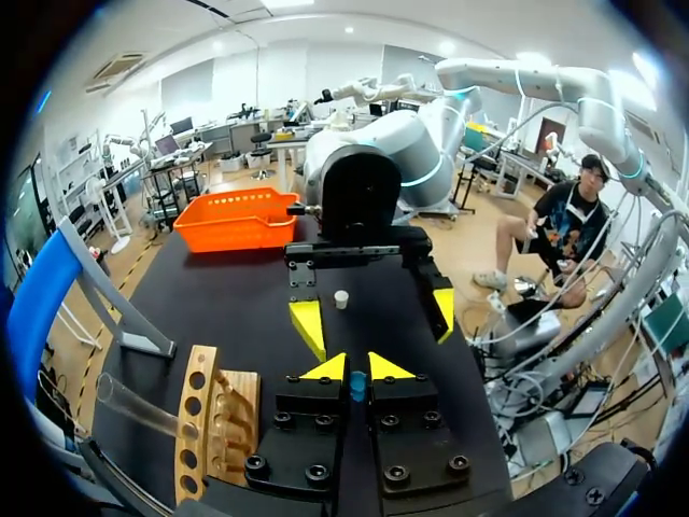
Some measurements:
Taking depth into account, the surface at [405, 93] and the surface at [267, 115] are 298.8 cm apart.
As the crow flies, the surface at [223, 255] to the surface at [267, 354] is 27.2 cm.
The camera is separated from the surface at [405, 93] by 119.0 cm.
